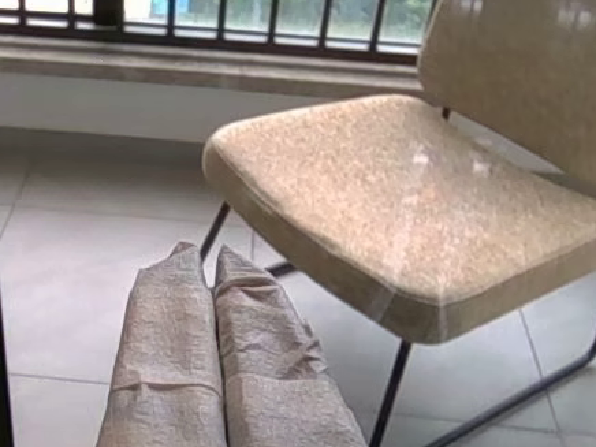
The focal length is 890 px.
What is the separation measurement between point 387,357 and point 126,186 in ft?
2.423

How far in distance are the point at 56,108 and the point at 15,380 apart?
0.786m

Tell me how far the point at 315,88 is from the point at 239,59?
18.2 cm

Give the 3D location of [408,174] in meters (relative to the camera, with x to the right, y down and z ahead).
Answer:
(0.178, -0.075, 1.577)

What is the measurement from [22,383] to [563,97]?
104.7cm

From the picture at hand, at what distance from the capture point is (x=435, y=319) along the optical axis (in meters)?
1.276

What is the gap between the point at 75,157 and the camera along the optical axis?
2106 millimetres

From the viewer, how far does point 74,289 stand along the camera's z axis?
5.756ft

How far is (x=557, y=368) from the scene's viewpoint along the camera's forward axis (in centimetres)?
173.1

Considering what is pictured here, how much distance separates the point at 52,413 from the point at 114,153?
815 mm

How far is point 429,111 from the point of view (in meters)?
1.791

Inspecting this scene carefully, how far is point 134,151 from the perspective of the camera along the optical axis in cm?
214.1

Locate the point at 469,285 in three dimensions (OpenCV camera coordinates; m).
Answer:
(0.235, 0.093, 1.308)

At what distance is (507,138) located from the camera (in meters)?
1.751

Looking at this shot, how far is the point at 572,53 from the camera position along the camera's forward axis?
5.202 ft

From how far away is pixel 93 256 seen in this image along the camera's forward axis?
183.8cm

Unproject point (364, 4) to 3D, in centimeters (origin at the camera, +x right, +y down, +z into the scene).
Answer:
(13.1, -46.3, 205.0)

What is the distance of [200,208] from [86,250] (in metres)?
0.284
